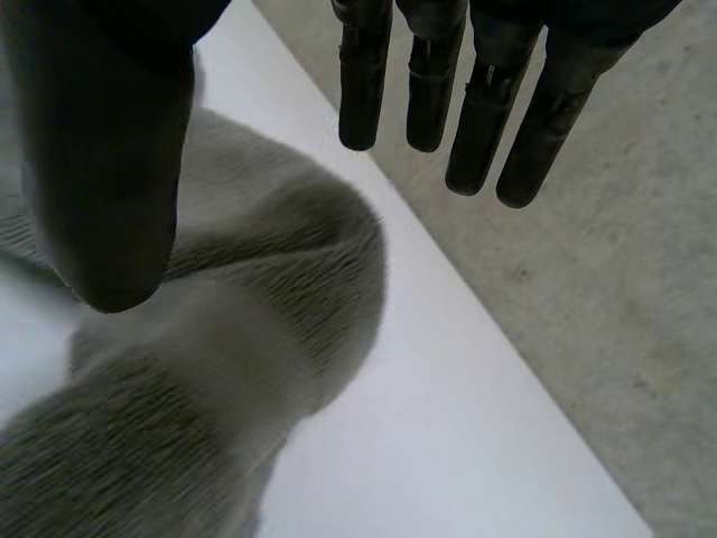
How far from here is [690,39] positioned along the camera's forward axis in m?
0.499

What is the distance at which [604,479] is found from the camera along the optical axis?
581mm

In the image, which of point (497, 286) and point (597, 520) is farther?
point (497, 286)

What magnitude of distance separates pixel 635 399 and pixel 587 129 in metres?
0.356

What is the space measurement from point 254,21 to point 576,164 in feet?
1.895

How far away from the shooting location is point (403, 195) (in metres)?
0.705

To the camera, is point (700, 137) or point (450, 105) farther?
point (450, 105)

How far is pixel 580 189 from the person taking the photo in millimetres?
574

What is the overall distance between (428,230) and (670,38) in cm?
37.4

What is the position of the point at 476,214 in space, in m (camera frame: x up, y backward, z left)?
(0.075, -0.649, -0.180)

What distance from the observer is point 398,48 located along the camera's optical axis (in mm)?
681

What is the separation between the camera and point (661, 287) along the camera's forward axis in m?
0.540

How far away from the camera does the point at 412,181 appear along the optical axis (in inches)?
27.38

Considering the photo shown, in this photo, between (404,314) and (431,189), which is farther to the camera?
(431,189)

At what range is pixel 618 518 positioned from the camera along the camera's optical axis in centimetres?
54.8

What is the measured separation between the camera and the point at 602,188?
0.561 m

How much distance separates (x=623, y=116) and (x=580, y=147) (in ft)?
0.188

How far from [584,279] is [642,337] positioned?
0.099 meters

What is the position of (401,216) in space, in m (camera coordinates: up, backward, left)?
(0.072, -0.660, -0.070)

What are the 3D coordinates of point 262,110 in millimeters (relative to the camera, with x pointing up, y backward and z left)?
(201, -571, 119)

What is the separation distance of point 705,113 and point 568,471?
1.473 ft
